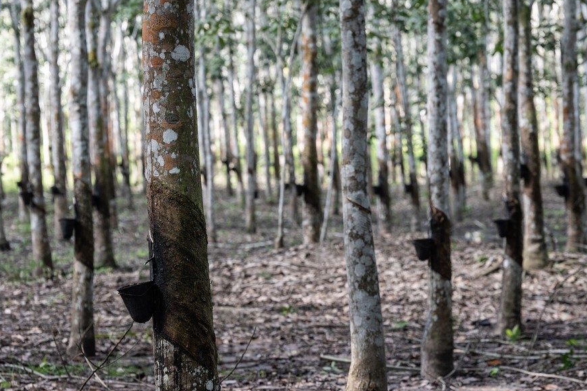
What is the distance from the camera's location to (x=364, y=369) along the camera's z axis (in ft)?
15.0

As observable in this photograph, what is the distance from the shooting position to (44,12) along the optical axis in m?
26.1

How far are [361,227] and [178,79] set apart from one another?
187 cm

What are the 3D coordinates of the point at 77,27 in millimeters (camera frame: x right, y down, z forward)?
(-2180, -1701, 6827)

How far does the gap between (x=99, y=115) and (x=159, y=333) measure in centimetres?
987

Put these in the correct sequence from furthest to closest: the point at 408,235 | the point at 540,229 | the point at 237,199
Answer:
the point at 237,199 > the point at 408,235 > the point at 540,229

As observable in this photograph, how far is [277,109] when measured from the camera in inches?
1819

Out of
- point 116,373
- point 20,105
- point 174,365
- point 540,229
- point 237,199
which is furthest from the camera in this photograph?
point 237,199

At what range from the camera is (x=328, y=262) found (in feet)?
35.7

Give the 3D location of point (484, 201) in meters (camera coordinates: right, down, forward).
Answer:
(6.34, 0.20, 22.18)

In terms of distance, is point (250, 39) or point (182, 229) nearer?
point (182, 229)

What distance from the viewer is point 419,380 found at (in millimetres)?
5979

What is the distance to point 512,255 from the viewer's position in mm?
7071

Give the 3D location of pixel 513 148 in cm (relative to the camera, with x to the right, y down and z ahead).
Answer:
(234, -50, 710)

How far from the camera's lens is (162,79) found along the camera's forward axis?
3.26m

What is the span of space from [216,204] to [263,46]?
595 cm

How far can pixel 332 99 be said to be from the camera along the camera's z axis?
17.2m

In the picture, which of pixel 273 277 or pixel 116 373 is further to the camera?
pixel 273 277

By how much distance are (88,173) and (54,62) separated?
5845 millimetres

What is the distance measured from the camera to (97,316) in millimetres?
8298

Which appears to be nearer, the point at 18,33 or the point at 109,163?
the point at 109,163

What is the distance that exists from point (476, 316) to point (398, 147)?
16829mm

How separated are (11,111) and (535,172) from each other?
3397 centimetres
